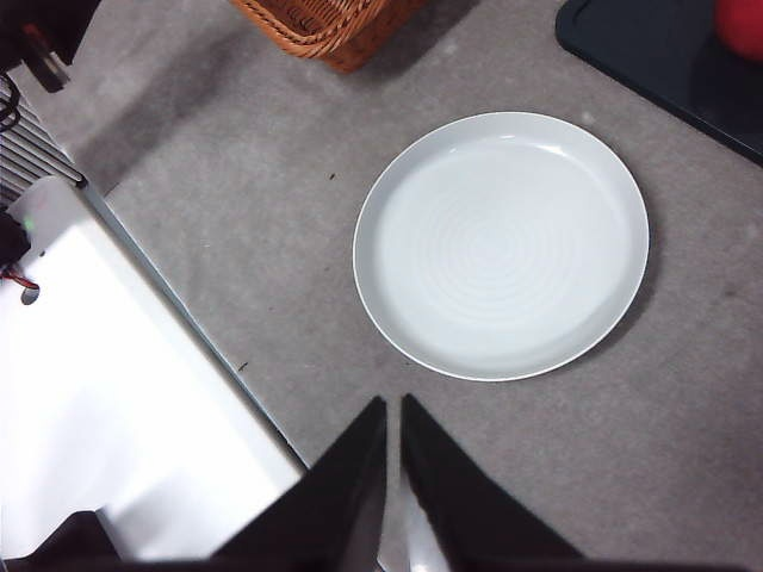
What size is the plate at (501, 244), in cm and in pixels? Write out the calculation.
True span: about 18.5 cm
Edges: (353, 246), (649, 246)
Span in pixels = 649 - 353 = 296 px
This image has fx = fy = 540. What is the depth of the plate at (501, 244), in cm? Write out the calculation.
Distance = focal length * true span / span in pixels = 540 * 18.5 / 296 = 33.8 cm
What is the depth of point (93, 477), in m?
0.391
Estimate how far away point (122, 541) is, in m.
0.368
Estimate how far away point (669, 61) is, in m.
0.360
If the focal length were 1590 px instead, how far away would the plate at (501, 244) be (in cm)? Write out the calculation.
Distance = focal length * true span / span in pixels = 1590 * 18.5 / 296 = 99.4 cm
